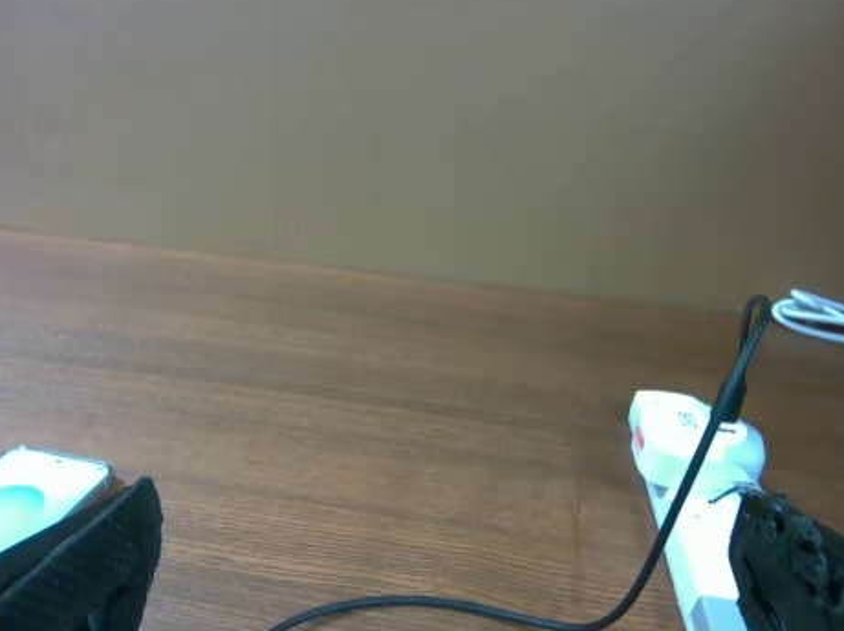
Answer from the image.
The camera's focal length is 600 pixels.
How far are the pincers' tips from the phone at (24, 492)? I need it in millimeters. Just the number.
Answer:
323
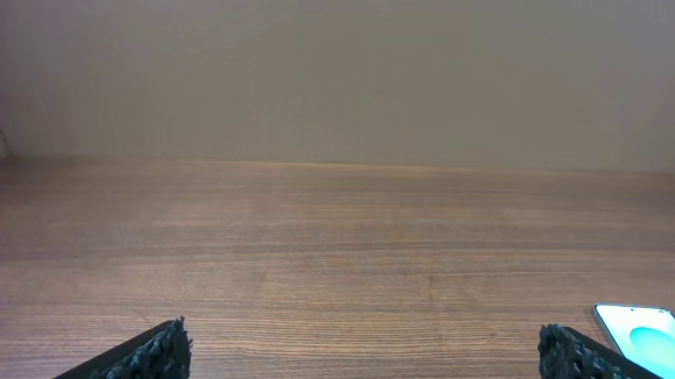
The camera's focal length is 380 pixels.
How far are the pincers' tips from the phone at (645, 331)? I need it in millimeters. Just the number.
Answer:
337
